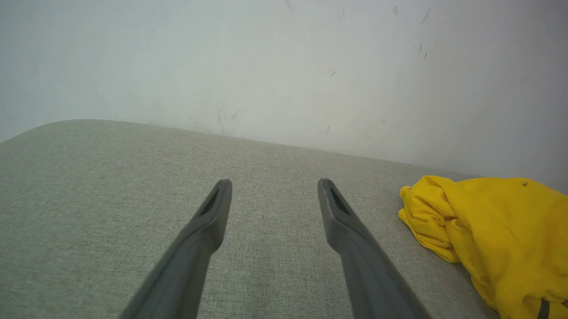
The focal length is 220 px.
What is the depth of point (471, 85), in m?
0.47
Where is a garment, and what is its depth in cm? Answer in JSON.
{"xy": [490, 222], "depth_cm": 18.3}
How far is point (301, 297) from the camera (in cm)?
16.4
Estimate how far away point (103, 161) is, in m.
0.27
